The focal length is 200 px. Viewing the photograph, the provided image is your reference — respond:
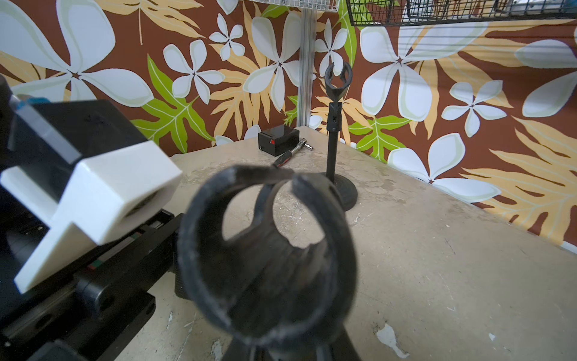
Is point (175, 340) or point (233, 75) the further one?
point (233, 75)

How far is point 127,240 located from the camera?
0.429ft

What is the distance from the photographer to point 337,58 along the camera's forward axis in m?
0.610

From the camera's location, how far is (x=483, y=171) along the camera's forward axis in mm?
401

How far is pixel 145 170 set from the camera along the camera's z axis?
0.081 m

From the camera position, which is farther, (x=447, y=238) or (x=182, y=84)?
(x=182, y=84)

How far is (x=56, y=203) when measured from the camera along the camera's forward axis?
7.6cm

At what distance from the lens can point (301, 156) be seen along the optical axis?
0.555 m

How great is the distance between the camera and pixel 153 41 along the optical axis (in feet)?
1.520

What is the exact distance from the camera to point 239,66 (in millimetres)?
594

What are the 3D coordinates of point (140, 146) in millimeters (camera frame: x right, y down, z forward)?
(-62, -13, 85)

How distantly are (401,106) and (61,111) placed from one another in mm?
574

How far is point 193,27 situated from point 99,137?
0.556 metres

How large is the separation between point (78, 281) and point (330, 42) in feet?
2.343

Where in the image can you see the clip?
[268,250]

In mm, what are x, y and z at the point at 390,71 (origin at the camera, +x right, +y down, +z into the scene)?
(252, -246, 493)

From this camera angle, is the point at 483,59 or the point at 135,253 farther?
the point at 483,59

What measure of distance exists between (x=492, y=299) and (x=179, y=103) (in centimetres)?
70.2
